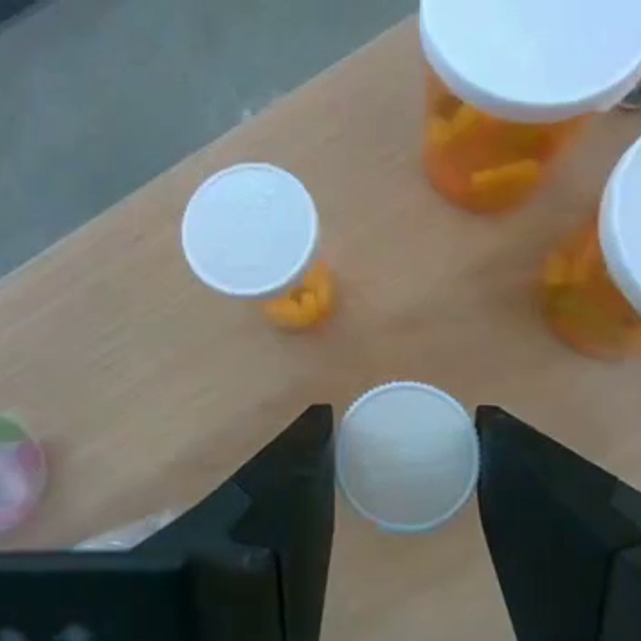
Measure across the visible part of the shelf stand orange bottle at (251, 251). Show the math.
Physical span: about 2.4 cm
Edges: (190, 266), (315, 237)
Apparent span = sqrt((315 - 190)^2 + (266 - 237)^2) = 128 px
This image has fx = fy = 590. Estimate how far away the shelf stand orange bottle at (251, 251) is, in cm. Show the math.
Depth = focal length * physical span / apparent span = 590 * 2.4 / 128 = 11.1 cm
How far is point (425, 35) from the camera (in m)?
0.11
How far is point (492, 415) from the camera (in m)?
0.10
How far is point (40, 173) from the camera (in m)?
1.25
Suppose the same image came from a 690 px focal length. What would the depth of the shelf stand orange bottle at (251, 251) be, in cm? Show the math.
Depth = focal length * physical span / apparent span = 690 * 2.4 / 128 = 12.9 cm
